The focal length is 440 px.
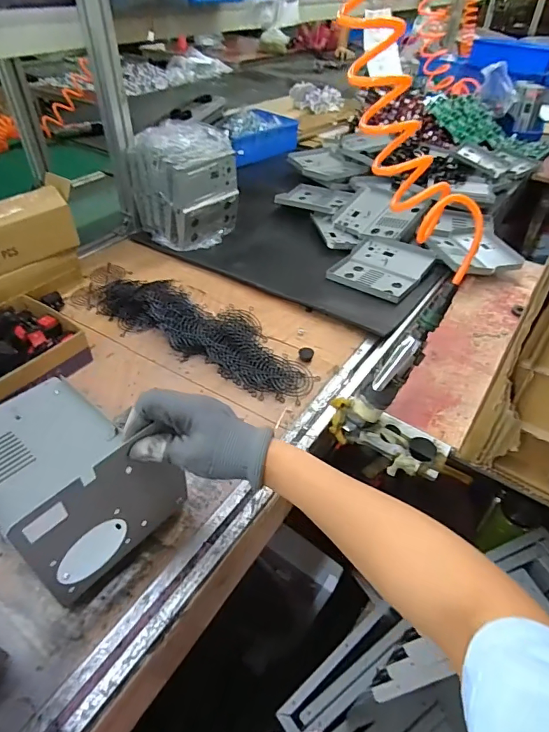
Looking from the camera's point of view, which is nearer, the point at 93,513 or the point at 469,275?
the point at 93,513

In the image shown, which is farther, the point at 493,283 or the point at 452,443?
the point at 493,283

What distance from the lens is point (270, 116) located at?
136.3 cm

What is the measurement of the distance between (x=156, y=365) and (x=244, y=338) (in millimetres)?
144

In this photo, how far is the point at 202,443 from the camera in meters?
0.352

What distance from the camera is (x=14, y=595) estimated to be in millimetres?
434

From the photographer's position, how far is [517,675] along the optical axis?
0.721 feet

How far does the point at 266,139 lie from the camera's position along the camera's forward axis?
4.251ft

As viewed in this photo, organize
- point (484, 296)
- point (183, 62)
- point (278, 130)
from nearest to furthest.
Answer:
1. point (484, 296)
2. point (278, 130)
3. point (183, 62)

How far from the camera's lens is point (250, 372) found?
0.654 meters

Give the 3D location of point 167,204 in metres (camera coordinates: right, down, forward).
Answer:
(-0.215, -0.325, 0.885)

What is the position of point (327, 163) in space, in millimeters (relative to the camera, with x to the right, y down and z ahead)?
(141, -539, 1169)

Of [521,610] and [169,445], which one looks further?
[169,445]

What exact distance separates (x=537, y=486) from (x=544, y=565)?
171mm

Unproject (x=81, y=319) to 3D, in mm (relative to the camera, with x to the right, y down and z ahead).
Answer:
(-335, -82, 766)

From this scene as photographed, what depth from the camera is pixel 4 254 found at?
706mm

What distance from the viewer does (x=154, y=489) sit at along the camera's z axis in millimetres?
431

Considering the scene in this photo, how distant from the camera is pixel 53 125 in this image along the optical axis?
141.0 centimetres

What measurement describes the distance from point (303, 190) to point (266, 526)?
2.868 feet

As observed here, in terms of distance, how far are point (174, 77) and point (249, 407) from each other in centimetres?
218.6

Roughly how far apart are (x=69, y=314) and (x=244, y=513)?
0.499m

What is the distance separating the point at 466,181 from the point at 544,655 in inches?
44.85

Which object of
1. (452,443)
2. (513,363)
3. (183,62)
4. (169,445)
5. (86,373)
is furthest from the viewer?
(183,62)
